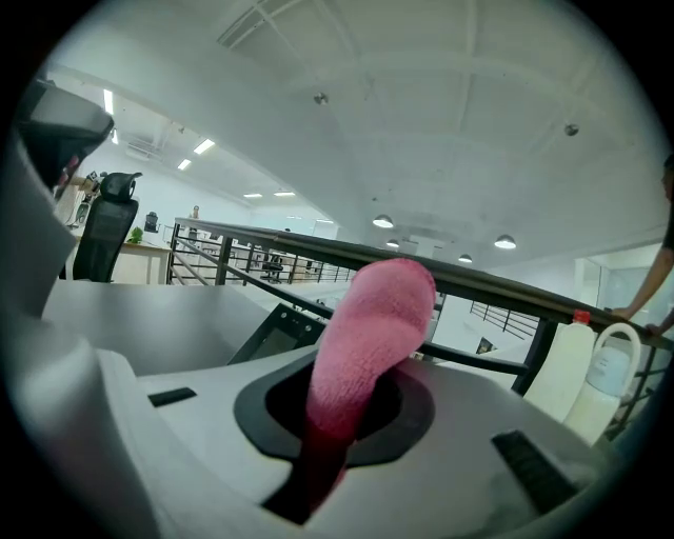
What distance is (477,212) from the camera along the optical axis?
3.525m

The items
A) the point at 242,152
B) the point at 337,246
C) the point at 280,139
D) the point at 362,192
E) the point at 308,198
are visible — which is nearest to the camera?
the point at 337,246

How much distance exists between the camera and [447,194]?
346.6 centimetres

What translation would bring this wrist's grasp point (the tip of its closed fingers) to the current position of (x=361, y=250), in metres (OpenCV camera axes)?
(0.077, -0.102, 0.355)

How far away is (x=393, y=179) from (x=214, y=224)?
414.8 centimetres

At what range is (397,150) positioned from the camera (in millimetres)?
2778

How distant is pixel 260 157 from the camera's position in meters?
2.200

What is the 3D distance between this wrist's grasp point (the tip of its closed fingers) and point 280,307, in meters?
0.155

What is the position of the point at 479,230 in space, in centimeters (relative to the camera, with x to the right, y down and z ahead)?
(476.4, -122.8, 422.8)

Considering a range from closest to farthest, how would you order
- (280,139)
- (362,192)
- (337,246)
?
(337,246) → (280,139) → (362,192)

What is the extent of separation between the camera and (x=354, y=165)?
3.636 metres

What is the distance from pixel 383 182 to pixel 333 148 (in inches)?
63.62

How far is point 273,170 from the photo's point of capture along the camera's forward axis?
8.188ft

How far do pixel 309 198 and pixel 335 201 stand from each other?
39.67 inches

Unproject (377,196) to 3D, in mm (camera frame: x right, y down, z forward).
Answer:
(1243, -2205, 4671)

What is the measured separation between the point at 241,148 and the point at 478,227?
21.449 feet

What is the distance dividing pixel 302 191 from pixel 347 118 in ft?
5.671

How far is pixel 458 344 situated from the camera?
5332 mm

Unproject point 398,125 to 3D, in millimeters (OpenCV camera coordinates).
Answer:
(1096, -2545, 2207)

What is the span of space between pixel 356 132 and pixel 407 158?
121.6 centimetres

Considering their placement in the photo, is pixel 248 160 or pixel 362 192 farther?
pixel 362 192

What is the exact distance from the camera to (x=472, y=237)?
15.896 ft

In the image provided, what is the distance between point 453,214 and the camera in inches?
162.55

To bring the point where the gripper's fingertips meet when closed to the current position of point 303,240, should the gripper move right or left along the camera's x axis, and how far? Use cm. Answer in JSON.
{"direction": "left", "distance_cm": 11.3}

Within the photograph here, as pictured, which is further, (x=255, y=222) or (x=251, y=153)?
(x=255, y=222)

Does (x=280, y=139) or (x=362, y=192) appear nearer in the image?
(x=280, y=139)
